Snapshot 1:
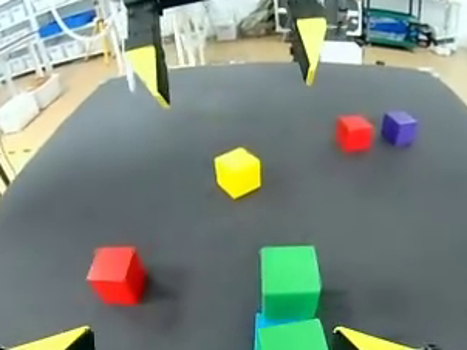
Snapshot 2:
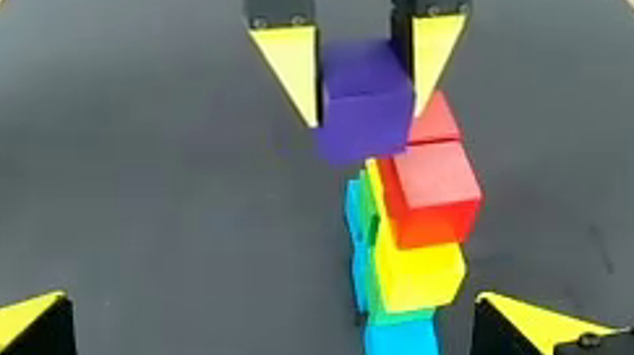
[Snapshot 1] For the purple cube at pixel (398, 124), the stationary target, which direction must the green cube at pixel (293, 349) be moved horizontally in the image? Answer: right
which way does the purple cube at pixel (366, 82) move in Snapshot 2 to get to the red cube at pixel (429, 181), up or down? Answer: down
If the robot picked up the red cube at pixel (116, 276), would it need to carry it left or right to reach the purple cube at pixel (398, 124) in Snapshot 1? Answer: right
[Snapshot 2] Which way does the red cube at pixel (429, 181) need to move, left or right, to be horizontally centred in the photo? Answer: left
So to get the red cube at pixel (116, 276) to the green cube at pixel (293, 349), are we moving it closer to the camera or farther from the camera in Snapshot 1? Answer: closer
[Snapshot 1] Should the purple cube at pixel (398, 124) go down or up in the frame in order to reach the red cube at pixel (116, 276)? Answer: down
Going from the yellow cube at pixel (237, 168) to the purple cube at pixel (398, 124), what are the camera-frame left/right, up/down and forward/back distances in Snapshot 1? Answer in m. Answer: 0.185 m to the right, 0.062 m up, 0.036 m forward
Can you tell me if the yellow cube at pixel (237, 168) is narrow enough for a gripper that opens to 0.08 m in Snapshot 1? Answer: yes
